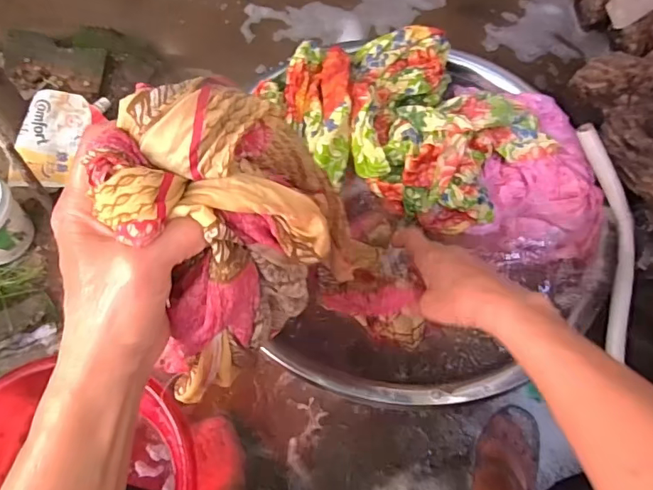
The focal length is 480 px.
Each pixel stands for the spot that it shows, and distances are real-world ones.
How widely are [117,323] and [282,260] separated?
98 mm

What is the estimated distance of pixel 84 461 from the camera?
9.24 inches

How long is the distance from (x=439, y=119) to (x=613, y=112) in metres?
0.249

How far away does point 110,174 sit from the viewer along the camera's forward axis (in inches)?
8.63

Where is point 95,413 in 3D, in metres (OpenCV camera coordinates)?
(-0.114, 0.083, 0.237)

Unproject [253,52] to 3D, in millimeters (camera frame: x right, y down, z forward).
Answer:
(-171, -449, 1116)

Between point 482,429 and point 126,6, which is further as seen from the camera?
point 126,6

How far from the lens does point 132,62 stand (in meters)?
1.018

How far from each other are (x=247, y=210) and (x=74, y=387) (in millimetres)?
119

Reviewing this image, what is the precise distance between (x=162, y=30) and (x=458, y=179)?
807 mm

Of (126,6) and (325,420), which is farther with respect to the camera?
(126,6)

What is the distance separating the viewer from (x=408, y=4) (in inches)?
46.17

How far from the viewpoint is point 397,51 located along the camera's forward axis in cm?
79.5

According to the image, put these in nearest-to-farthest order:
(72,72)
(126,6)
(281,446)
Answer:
(281,446) → (72,72) → (126,6)

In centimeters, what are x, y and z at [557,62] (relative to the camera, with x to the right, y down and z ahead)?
(53.1, -42.0, 112.6)

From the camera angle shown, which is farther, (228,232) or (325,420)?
(325,420)

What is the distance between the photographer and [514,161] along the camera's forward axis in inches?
30.01

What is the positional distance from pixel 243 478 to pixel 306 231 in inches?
21.81

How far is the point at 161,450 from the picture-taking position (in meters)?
0.730

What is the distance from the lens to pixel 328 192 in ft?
1.256

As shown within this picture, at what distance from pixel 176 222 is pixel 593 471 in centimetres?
30.1

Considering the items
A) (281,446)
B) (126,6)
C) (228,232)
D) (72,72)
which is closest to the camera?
(228,232)

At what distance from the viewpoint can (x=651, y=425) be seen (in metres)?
0.294
